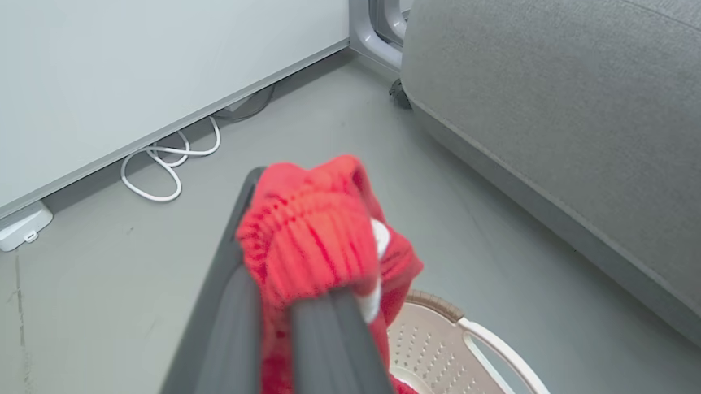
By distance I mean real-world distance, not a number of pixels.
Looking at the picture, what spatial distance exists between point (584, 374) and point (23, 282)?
75.0cm

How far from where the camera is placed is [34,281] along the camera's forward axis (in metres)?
0.54

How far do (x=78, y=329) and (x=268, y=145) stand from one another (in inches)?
16.11

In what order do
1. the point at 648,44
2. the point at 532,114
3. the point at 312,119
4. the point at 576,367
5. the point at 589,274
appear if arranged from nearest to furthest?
the point at 648,44 < the point at 532,114 < the point at 576,367 < the point at 589,274 < the point at 312,119

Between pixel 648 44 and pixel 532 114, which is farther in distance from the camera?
pixel 532 114

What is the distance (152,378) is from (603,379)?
511mm

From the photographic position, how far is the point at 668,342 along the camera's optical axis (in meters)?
0.51

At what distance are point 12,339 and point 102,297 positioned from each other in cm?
12.9

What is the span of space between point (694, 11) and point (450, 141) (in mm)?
303

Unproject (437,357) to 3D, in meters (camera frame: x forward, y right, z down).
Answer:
(0.413, 0.080, 0.152)

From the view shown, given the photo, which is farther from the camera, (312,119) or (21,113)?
(312,119)

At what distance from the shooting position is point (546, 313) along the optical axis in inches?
20.94

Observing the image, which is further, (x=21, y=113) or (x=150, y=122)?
(x=150, y=122)

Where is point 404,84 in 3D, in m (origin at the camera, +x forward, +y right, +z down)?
(0.601, 0.081, -0.169)

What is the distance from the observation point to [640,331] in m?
0.52

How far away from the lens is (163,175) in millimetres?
665

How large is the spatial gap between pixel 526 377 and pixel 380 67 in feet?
2.18

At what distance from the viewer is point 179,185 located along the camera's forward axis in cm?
65.1

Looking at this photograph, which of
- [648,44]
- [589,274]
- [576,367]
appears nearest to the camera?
[648,44]

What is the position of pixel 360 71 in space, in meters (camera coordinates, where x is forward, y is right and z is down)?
(0.837, 0.023, -0.269)

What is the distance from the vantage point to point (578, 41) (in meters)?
0.37

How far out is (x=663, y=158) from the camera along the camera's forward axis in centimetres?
35.7

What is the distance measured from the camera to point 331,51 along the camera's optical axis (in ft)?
2.53
